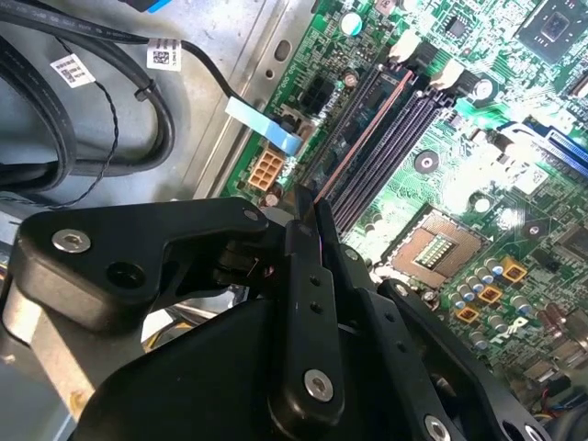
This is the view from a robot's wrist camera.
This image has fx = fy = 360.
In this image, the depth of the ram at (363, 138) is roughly 16.3 cm.
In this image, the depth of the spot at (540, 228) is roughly 19.5 cm.
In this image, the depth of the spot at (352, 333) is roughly 8.8 cm.
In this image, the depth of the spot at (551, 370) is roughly 23.9 cm.
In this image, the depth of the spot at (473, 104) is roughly 16.4 cm.
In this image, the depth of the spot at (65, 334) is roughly 6.4 cm.
